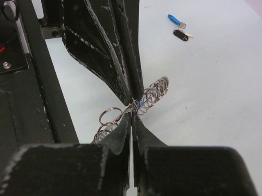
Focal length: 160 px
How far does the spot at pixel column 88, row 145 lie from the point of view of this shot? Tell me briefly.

Close to 0.034m.

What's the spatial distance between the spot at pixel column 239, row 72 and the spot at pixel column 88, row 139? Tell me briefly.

It's about 0.435m.

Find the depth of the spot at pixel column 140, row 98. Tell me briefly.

Looks like 0.126m.

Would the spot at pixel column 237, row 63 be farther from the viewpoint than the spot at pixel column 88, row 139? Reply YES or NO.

YES

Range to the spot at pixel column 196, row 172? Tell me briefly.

The spot at pixel column 196, row 172 sits about 0.031m away.

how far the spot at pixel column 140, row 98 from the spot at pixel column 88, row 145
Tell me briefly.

~0.093m

